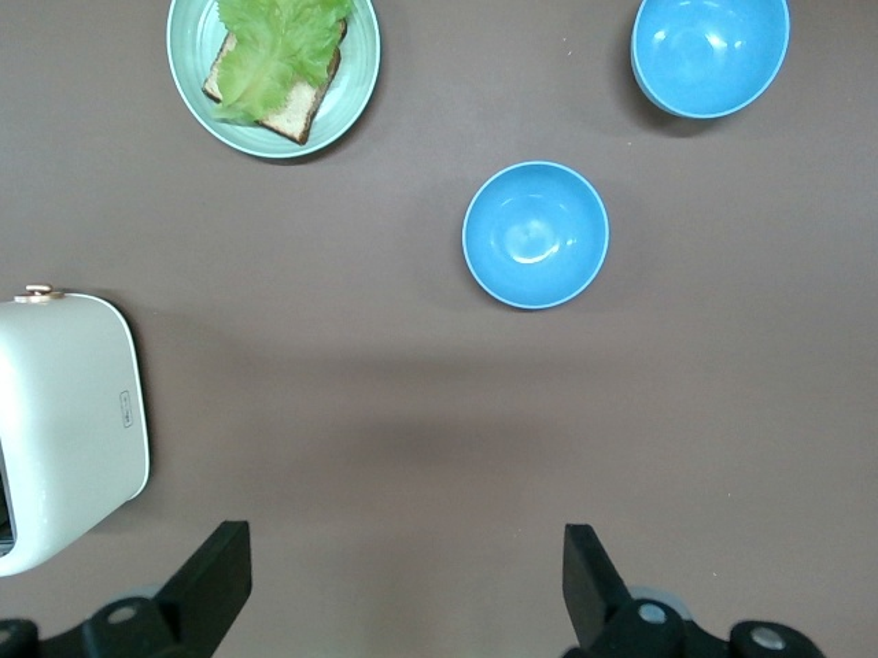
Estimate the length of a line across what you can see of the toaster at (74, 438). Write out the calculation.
Real span ~ 23.3 cm
Edge pixels: (74, 294), (74, 540)
Span in the image = 540 - 294 = 246 px
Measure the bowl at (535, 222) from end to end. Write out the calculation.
Real span ~ 13.6 cm
Edge pixels: (535, 162), (535, 309)
Span in the image = 309 - 162 = 147 px
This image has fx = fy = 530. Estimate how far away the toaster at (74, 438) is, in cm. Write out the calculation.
Depth = focal length * real span / span in the image = 530 * 23.3 / 246 = 50.2 cm
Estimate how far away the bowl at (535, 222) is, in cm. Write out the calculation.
Depth = focal length * real span / span in the image = 530 * 13.6 / 147 = 49.0 cm
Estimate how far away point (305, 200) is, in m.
0.53
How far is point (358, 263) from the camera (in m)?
0.54
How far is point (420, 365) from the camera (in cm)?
56.2
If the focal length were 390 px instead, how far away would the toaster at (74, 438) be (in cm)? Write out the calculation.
Depth = focal length * real span / span in the image = 390 * 23.3 / 246 = 36.9 cm
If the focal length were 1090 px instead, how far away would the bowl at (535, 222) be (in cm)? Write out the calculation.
Depth = focal length * real span / span in the image = 1090 * 13.6 / 147 = 100.8 cm
